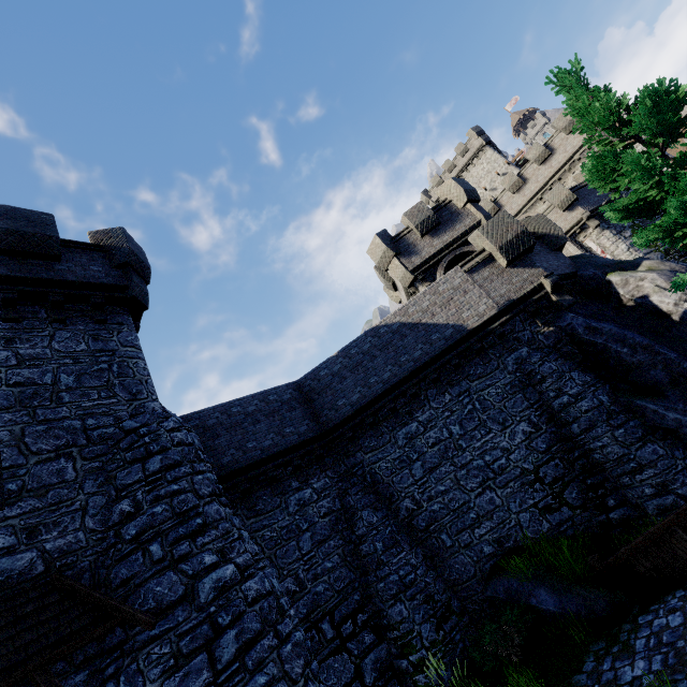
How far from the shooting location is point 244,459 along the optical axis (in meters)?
11.9

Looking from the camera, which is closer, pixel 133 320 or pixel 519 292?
pixel 133 320

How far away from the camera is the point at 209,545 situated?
7590 millimetres

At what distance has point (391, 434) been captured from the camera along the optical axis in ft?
43.9

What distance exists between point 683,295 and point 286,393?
1396 centimetres

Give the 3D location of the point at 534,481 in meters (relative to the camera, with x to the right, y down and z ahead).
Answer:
(6.37, 4.61, 11.49)

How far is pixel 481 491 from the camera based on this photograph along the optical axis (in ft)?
38.9

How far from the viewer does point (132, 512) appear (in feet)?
24.9

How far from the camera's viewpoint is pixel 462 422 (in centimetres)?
1272

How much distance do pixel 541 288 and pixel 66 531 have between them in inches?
611

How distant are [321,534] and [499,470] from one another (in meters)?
6.50

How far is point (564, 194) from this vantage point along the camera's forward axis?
27062 millimetres

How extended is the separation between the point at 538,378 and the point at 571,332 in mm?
2092

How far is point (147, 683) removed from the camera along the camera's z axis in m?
5.77

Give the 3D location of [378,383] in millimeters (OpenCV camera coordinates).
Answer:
(1384, 1597, 13625)

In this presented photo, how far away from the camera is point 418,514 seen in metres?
12.2

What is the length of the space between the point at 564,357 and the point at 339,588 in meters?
10.8

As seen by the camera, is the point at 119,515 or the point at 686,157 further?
the point at 686,157

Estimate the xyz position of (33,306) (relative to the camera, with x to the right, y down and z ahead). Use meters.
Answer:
(-8.79, -1.05, 9.75)

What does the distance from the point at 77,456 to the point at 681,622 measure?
12.9 meters

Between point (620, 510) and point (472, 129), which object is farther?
point (472, 129)

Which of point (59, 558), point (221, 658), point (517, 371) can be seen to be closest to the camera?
point (221, 658)

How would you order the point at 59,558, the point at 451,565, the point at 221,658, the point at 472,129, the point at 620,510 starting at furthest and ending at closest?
the point at 472,129
the point at 451,565
the point at 620,510
the point at 59,558
the point at 221,658
